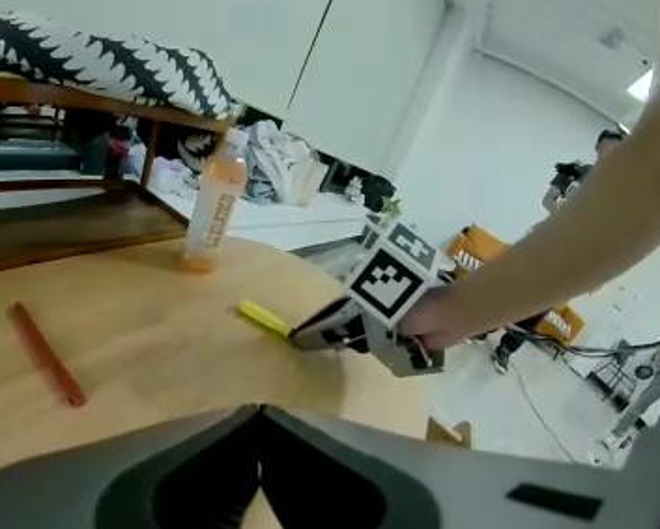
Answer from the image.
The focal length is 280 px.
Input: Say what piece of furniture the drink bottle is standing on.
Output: a wooden table
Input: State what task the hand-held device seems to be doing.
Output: gripping a yellow object
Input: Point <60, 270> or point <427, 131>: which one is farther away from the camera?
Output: That would be point <427, 131>.
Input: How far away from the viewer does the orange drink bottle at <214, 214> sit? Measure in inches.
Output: Around 15 in.
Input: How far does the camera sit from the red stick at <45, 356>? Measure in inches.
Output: It's roughly 7 in from the lens.
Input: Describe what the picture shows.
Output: A hand holds a gripper with black-and-white square markers over a round wooden table, with a bottle and stick-like objects on it and a person in the background of a white room.
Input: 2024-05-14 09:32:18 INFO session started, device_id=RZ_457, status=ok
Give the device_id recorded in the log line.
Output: RZ_457
